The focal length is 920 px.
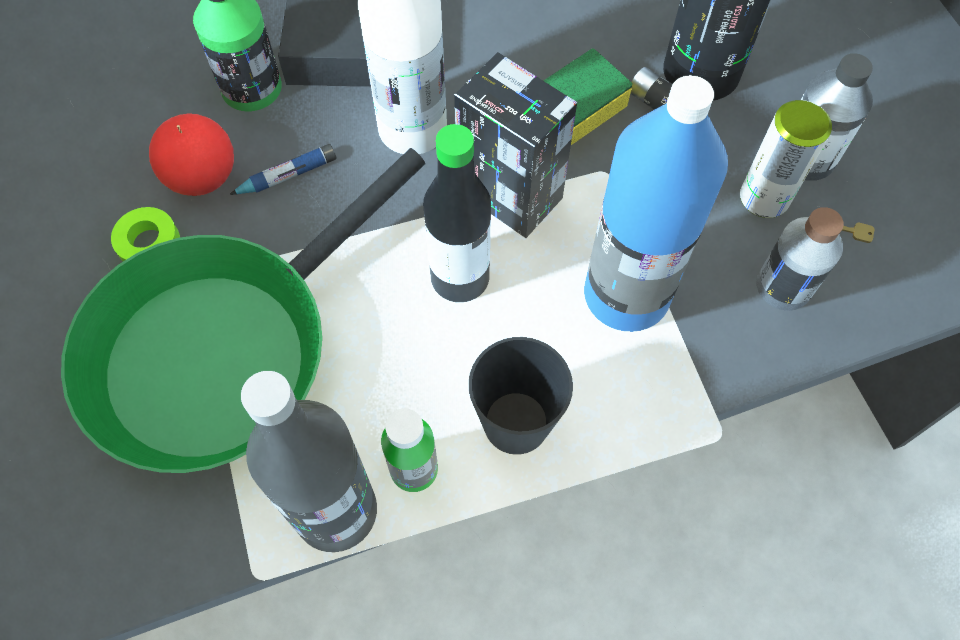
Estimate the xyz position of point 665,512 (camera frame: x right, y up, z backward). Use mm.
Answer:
(295, -306, -1466)

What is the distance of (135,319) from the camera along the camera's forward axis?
0.91 meters

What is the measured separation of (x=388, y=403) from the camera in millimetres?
878

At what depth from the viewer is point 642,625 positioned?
1393mm

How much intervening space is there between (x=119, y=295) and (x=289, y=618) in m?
0.69

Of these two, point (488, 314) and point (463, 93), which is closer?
point (463, 93)

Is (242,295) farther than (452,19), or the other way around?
(452,19)

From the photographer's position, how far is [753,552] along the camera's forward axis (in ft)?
4.72

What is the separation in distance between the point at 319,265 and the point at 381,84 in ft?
0.63

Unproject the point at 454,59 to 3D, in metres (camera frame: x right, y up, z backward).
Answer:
(-0.029, 0.298, -1.054)

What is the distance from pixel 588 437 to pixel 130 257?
18.65 inches

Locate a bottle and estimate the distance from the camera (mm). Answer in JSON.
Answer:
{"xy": [801, 259], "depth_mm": 841}

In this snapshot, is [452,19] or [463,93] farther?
[452,19]

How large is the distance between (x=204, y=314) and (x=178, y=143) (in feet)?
0.56

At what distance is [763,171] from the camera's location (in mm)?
905

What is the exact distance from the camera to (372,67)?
0.89m

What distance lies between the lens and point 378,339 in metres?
0.91

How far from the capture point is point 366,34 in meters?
0.85
